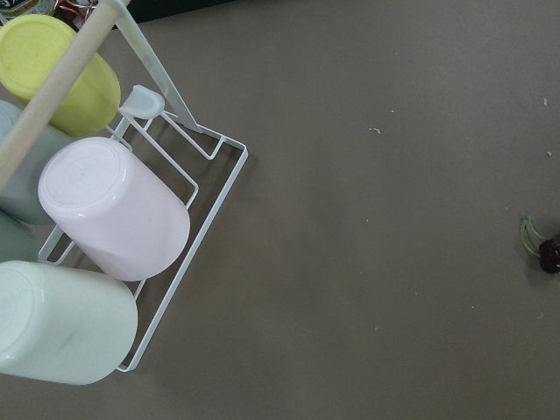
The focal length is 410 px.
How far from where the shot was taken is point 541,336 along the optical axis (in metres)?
0.338

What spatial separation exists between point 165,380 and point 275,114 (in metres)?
0.268

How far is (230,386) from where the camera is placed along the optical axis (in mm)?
344

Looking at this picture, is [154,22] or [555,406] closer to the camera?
[555,406]

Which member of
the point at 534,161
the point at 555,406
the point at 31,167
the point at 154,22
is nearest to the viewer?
the point at 31,167

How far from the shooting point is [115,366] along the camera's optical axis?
268 mm

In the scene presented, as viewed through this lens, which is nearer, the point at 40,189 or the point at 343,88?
the point at 40,189

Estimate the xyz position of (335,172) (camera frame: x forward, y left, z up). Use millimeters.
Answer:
(392, -53, 36)

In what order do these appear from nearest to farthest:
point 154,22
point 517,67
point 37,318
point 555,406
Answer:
point 37,318 < point 555,406 < point 517,67 < point 154,22

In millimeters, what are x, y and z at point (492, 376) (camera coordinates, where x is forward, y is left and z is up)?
(332, -174, -136)

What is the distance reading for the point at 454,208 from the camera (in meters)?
0.373

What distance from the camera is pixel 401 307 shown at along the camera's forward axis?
35.2 cm

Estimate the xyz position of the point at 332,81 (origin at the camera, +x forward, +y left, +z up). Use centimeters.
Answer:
(42.0, -5.4, 13.2)

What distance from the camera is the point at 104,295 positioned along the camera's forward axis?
10.17 inches

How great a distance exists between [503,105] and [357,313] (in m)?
0.249

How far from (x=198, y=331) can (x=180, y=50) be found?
29.5cm

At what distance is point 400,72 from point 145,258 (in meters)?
0.311

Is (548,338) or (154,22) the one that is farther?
(154,22)

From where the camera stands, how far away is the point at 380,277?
1.183 feet

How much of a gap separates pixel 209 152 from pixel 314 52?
0.507 feet

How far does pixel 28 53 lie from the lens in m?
0.258

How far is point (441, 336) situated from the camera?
1.127ft

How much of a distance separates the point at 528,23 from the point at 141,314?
1.583 feet
